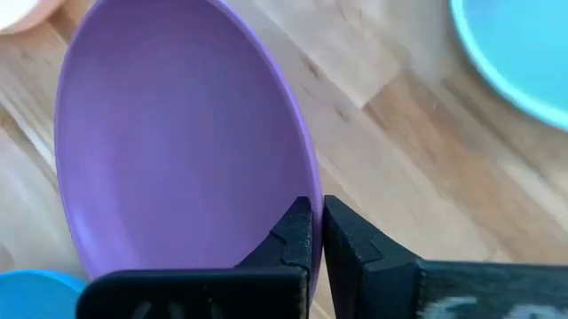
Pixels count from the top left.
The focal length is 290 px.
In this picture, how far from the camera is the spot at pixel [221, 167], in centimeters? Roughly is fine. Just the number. 14
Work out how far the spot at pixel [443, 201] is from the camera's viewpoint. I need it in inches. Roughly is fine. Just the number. 7
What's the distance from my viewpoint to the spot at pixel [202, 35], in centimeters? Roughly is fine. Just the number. 12
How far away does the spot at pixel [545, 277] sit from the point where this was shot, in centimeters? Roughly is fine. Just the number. 4
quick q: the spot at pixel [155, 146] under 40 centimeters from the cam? Yes
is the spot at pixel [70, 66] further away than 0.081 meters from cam Yes
